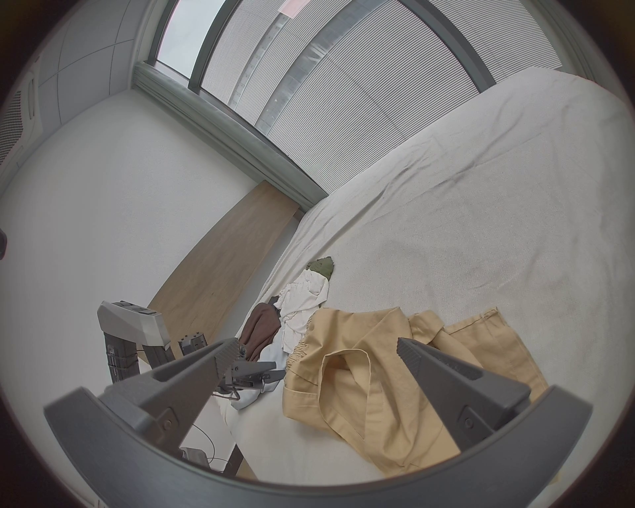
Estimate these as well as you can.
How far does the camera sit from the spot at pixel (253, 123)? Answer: 113.1 centimeters
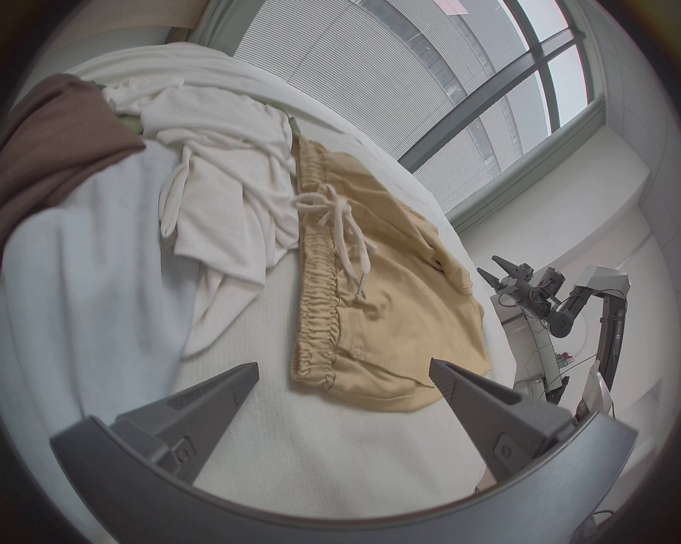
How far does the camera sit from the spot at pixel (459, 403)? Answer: 5.8 centimeters
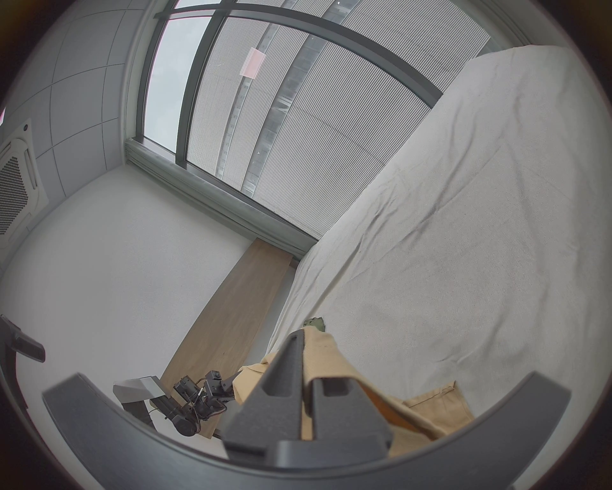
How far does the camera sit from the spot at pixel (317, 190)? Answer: 122.4 centimeters
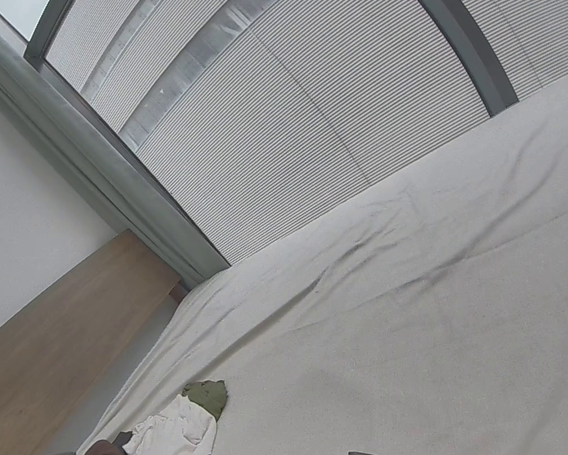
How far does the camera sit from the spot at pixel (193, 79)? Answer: 120.4 centimeters
